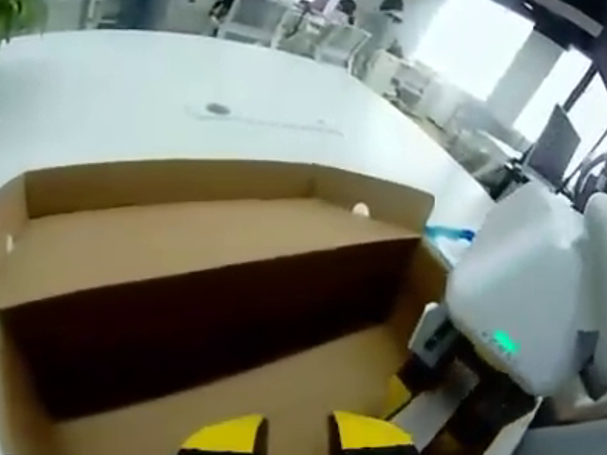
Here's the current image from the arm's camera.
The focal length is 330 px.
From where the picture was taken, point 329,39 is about 9.0 feet away.
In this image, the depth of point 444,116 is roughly 14.9 feet.
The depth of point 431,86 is 14.0 feet.
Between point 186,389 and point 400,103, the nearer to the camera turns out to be point 186,389.
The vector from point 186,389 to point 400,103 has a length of 16.1 feet.
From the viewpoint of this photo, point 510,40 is 11.8 feet away.
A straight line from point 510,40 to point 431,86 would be 5.4 feet long.
